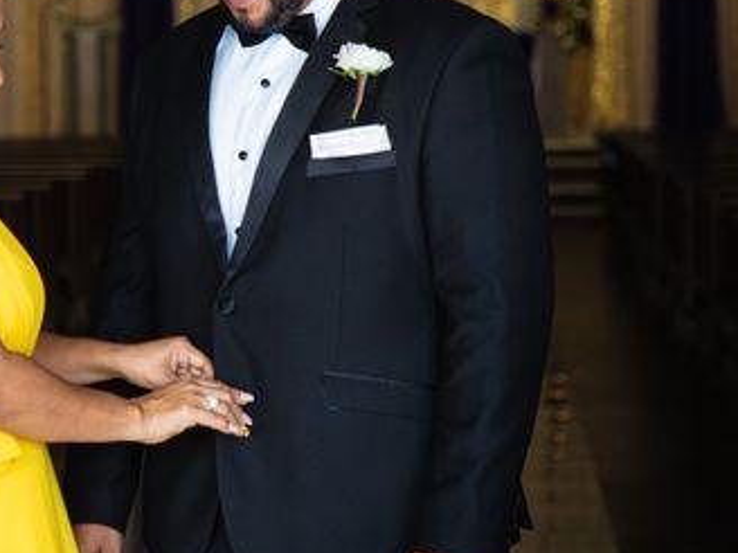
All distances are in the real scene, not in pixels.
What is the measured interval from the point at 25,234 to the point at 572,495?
115 inches

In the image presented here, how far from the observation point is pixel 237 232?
253 cm

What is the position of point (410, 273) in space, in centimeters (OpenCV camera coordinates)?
(5, 0, 248)

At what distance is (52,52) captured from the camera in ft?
60.1

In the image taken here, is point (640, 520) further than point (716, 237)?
No

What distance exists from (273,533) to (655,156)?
400 inches

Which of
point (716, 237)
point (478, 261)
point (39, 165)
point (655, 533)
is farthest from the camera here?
point (39, 165)

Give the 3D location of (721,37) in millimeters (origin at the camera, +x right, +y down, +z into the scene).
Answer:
(2969, -2023, 18124)

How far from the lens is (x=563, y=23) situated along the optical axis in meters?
17.7

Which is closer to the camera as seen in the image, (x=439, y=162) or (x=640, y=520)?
(x=439, y=162)

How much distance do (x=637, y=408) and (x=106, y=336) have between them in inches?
218

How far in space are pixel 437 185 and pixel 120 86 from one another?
15983 mm

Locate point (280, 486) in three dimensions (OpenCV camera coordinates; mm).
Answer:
(-104, 247, 2509)

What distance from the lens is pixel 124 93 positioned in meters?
18.1

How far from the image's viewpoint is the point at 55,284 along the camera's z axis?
9442 mm

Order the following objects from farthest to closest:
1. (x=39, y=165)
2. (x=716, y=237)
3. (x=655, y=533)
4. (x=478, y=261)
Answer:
1. (x=39, y=165)
2. (x=716, y=237)
3. (x=655, y=533)
4. (x=478, y=261)

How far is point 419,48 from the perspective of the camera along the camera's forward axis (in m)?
2.50

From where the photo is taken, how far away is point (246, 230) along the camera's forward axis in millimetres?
2501

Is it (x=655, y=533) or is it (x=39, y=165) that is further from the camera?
(x=39, y=165)

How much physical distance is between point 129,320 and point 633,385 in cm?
603

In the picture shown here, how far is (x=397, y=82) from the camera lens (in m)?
2.49

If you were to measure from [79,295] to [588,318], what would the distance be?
248 cm

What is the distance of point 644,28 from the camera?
18.2m
